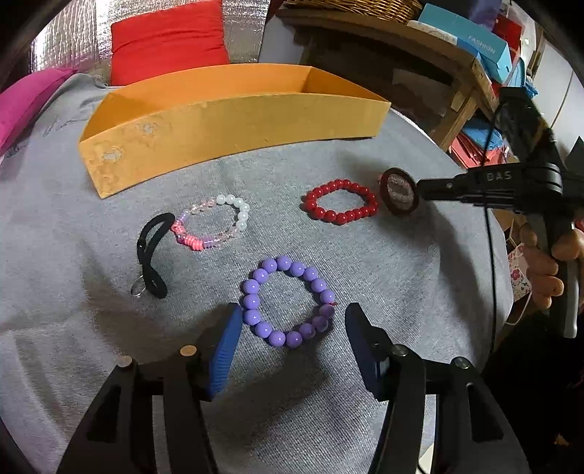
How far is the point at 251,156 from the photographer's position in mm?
203

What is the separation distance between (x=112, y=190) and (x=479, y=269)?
39.3 cm

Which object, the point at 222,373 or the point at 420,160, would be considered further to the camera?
the point at 420,160

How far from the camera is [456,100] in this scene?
1.183 ft

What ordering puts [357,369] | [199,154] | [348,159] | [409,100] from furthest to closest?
[409,100] > [348,159] > [199,154] > [357,369]

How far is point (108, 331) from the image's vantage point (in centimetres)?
10.0

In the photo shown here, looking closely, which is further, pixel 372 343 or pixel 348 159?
pixel 348 159

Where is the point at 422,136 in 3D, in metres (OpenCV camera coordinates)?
(0.298, -0.260, 0.399)

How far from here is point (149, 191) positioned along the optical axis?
16.2 cm

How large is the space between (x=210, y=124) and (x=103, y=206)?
122 mm

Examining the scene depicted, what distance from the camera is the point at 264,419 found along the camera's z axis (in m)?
0.095

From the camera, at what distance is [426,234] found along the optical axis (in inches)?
7.71

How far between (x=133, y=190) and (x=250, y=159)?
116 millimetres

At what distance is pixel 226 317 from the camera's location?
100 mm

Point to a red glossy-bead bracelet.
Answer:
(340, 201)

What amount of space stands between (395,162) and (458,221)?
11.7 cm

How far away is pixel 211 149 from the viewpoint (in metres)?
0.182

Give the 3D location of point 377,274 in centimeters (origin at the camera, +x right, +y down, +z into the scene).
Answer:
(6.3, 1.8, 15.8)

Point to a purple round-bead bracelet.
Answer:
[288, 302]

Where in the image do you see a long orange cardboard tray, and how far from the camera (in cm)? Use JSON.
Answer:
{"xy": [234, 120], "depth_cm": 17.0}
